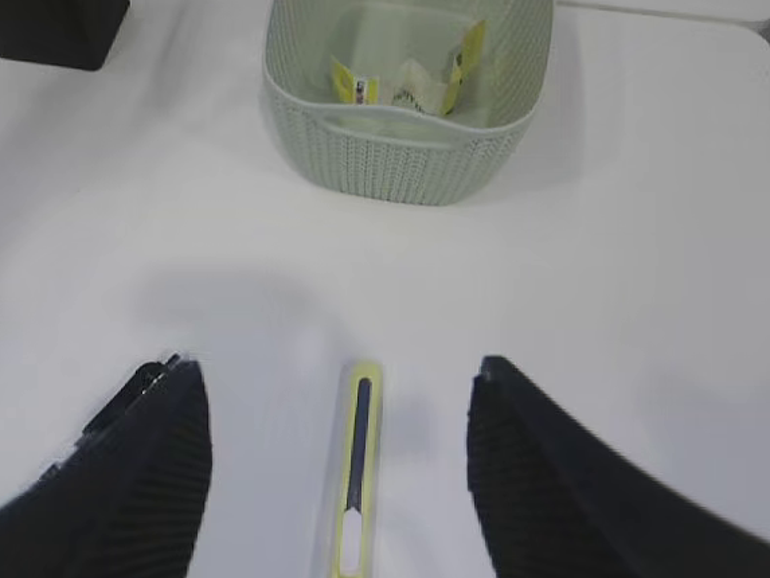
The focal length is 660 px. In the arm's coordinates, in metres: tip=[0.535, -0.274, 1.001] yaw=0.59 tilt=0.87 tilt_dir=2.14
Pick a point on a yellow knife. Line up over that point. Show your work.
Yellow knife: pixel (356, 468)
Where the gripper would land: (319, 489)
Offset right in the image ≈ 0.018 m
Offset up in the image ≈ 0.009 m
Image right, in the arm's axes = (cos(yaw), sin(yaw)) = (cos(0.59), sin(0.59)) = (0.831, 0.556)
Image up, in the arm's axes = (-sin(yaw), cos(yaw)) = (-0.556, 0.831)
Move = offset right · image right + offset up · image up = 0.018 · (0.831, 0.556) + 0.009 · (-0.556, 0.831) = (0.010, 0.017) m
Target = tip + move = (0.535, -0.274) + (0.010, 0.017) = (0.545, -0.257) m
Distance to move = √(0.010² + 0.017²) = 0.01972 m
Already lined up (within 0.02 m)? 0.01972 < 0.02, so yes
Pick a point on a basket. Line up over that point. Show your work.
Basket: pixel (407, 144)
Where the gripper would land: (319, 489)
Offset right in the image ≈ 0.044 m
Offset up in the image ≈ 0.159 m
Image right, in the arm's axes = (cos(yaw), sin(yaw)) = (cos(0.59), sin(0.59)) = (0.831, 0.556)
Image up, in the arm's axes = (-sin(yaw), cos(yaw)) = (-0.556, 0.831)
Move = offset right · image right + offset up · image up = 0.044 · (0.831, 0.556) + 0.159 · (-0.556, 0.831) = (-0.052, 0.157) m
Target = tip + move = (0.535, -0.274) + (-0.052, 0.157) = (0.483, -0.117) m
Distance to move = √((-0.052)² + 0.157²) = 0.165 m
Already lined up (within 0.02 m)? 0.165 ≥ 0.02, so no
